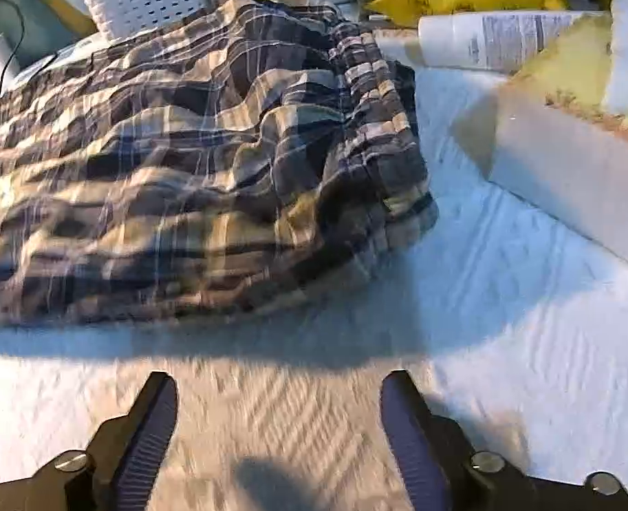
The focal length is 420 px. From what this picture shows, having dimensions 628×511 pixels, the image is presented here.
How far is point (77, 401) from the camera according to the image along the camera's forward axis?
131 mm

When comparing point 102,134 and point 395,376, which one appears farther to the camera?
point 102,134

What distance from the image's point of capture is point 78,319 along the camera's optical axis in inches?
6.09

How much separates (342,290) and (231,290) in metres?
0.04

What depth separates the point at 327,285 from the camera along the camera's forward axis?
14.4cm

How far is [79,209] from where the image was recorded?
0.595 feet

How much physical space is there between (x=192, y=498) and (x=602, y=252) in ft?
0.56

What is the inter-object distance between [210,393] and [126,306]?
2.03 inches

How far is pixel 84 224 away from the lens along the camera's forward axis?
175mm

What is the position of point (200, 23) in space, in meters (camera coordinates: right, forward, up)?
(-0.071, 0.242, 0.153)

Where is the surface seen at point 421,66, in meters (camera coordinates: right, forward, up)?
(0.069, 0.244, 0.119)

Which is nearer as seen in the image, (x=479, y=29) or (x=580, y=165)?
(x=580, y=165)

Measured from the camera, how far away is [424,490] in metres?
0.08

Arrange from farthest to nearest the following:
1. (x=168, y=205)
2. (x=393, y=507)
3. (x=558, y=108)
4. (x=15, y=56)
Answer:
(x=15, y=56) > (x=168, y=205) > (x=558, y=108) > (x=393, y=507)

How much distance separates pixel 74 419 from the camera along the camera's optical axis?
12.6cm

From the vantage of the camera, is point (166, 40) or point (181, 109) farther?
point (166, 40)

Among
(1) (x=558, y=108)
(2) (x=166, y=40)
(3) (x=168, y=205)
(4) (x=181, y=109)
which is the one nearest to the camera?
(1) (x=558, y=108)

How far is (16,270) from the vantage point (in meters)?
0.17

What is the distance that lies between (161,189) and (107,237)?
0.03 meters

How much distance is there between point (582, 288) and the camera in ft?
0.43

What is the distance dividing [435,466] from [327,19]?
220 millimetres

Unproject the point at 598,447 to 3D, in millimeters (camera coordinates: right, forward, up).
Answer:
(87, 97, -56)

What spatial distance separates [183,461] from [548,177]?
0.17 meters
